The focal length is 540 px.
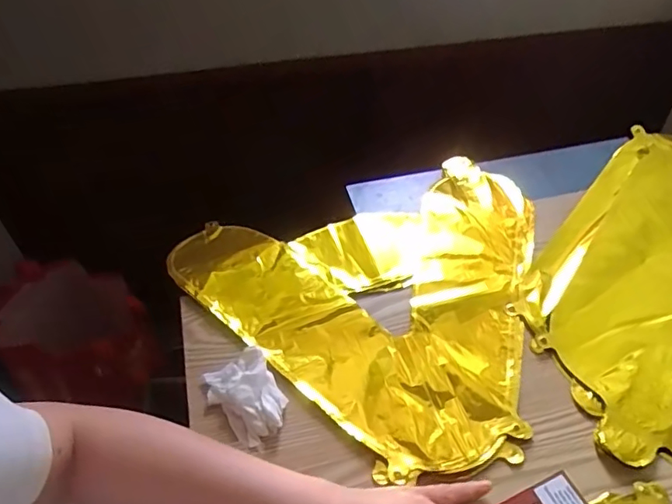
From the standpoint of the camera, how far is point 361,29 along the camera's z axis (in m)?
1.142

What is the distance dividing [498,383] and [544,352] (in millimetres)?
62

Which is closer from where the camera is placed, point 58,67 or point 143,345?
point 58,67

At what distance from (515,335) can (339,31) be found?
0.817 metres

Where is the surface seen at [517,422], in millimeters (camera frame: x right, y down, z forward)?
(152, 143, 458)

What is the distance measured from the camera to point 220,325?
1.756 ft

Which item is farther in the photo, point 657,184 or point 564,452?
point 657,184

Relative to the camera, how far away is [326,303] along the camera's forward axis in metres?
0.546

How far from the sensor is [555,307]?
21.27 inches

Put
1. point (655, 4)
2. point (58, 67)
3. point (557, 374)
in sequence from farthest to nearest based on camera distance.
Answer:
point (655, 4) → point (58, 67) → point (557, 374)

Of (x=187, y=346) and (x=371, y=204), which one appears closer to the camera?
(x=187, y=346)

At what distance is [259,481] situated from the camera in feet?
1.206

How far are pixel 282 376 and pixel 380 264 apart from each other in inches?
6.78

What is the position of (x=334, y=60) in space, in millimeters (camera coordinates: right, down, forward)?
(-3, -347, 989)

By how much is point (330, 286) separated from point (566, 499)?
27.8cm

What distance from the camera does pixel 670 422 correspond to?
456 mm

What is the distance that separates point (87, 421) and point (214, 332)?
0.163m

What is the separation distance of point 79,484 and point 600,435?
1.312ft

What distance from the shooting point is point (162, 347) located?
109.9 cm

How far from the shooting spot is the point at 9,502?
0.314m

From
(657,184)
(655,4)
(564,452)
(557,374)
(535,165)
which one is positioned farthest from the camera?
(655,4)

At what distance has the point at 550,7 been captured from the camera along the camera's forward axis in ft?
3.614

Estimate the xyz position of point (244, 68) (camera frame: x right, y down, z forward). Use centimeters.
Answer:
(-16.4, -32.7, 97.2)
